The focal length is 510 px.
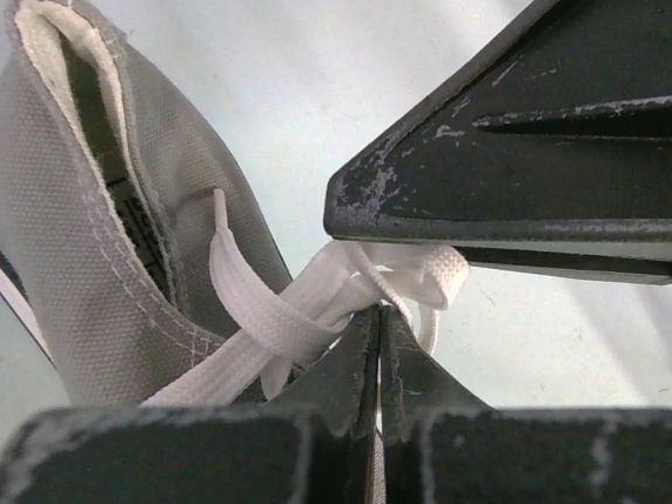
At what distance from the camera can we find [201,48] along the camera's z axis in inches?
7.23

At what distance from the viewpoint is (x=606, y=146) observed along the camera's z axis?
0.292 feet

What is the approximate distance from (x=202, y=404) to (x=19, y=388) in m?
0.068

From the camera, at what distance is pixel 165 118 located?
12.1 cm

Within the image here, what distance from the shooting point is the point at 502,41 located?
0.094m

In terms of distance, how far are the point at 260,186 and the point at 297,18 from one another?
0.076m

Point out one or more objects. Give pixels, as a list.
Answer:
- white lace (291, 306)

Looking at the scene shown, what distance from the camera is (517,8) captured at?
0.296m

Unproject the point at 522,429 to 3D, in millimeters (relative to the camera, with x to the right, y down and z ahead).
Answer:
(12, 12, 32)

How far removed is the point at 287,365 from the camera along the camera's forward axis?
0.112 meters

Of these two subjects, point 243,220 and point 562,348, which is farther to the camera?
point 562,348

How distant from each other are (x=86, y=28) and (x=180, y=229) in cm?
4.8

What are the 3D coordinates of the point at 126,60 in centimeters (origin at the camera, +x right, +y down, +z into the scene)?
(-3.9, -3.6, 9.9)

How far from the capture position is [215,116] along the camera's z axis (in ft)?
0.595

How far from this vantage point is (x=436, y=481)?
31 millimetres

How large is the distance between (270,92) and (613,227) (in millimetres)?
146

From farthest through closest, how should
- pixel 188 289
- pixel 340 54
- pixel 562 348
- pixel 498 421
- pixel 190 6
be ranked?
pixel 562 348 → pixel 340 54 → pixel 190 6 → pixel 188 289 → pixel 498 421

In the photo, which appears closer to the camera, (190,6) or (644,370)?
(190,6)
